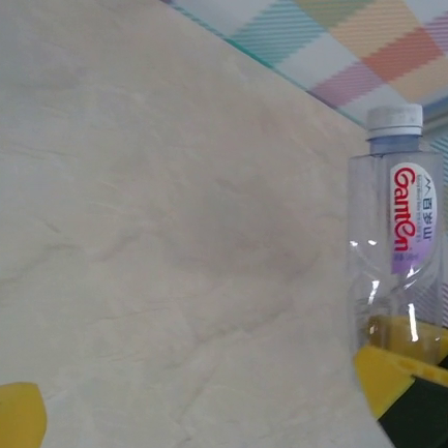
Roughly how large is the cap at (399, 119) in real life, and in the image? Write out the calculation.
Real span ≈ 3.2 cm
Edges: (366, 122), (422, 118)
Span in the image = √((422 - 366)² + (122 - 118)²) = 56 px
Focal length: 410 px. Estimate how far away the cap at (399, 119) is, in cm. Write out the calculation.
Distance from the camera = focal length · real span / span in the image = 410 · 3.2 / 56 = 23.4 cm
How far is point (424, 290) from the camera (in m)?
0.245
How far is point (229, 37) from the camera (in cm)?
50.0
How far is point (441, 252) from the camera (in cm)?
24.4
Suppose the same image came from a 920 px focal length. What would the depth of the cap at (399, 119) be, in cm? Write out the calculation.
Distance from the camera = focal length · real span / span in the image = 920 · 3.2 / 56 = 52.6 cm
